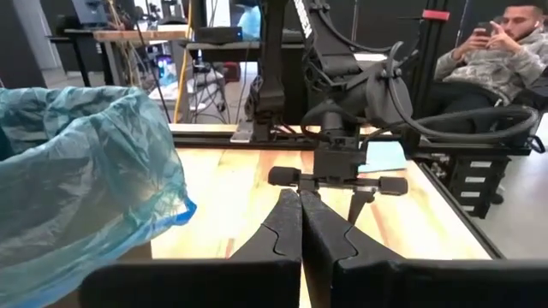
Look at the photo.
<question>What's the z-distance of the spot at [483, 214] from the camera? No need to be exact. Reply in plain English.</question>
<answer>Measured from the camera, the spot at [483, 214] is 29 inches away.</answer>
<question>What's the z-distance of the spot at [34, 223] from the camera? No need to be exact. Reply in plain English.</question>
<answer>Measured from the camera, the spot at [34, 223] is 6 inches away.</answer>
<question>What's the z-distance of the spot at [491, 146] from the camera? No need to be exact. Reply in plain English.</question>
<answer>Measured from the camera, the spot at [491, 146] is 26 inches away.</answer>
<question>What's the z-distance of the spot at [13, 225] from the camera? No need to be exact. Reply in plain English.</question>
<answer>Measured from the camera, the spot at [13, 225] is 6 inches away.</answer>
<question>What's the z-distance of the spot at [78, 38] from the camera? No need to be exact. Reply in plain English.</question>
<answer>Measured from the camera, the spot at [78, 38] is 120 inches away.</answer>
<question>What's the z-distance of the spot at [528, 222] from the camera? No need to be exact. Reply in plain English.</question>
<answer>Measured from the camera, the spot at [528, 222] is 60 inches away.</answer>
<question>What's the distance to the spot at [147, 123] from the camera position? No need to be exact. Reply in plain English.</question>
<answer>In this image, the depth of the spot at [147, 123] is roughly 10 inches.</answer>
